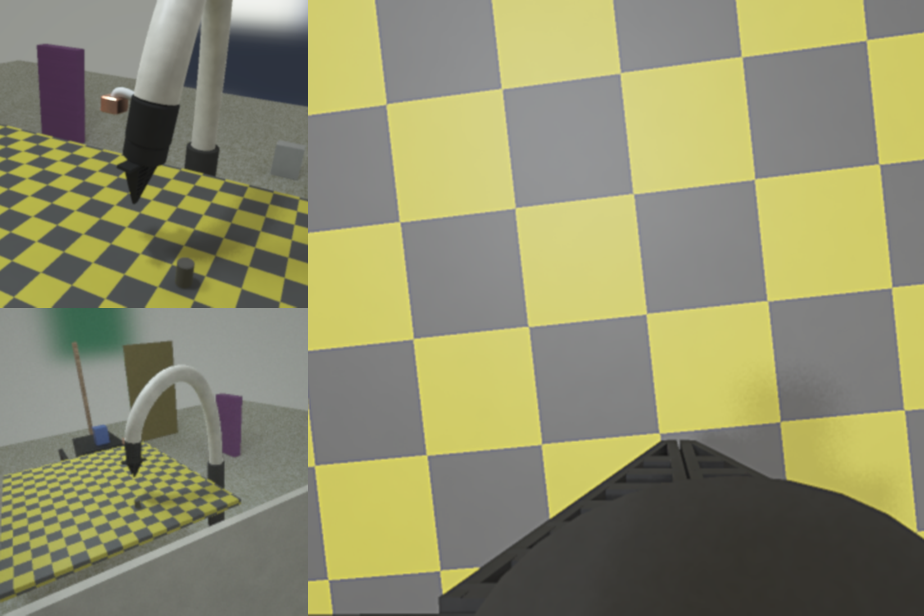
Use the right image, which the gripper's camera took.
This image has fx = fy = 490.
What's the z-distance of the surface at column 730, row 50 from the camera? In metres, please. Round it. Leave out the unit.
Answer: 0.22
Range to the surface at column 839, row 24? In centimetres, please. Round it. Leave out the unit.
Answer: 21
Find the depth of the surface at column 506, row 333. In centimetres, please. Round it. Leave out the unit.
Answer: 23
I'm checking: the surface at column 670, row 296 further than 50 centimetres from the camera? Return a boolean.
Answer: false
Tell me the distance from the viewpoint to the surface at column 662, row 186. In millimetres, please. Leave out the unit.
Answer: 224
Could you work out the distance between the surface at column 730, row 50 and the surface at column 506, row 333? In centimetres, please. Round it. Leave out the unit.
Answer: 17
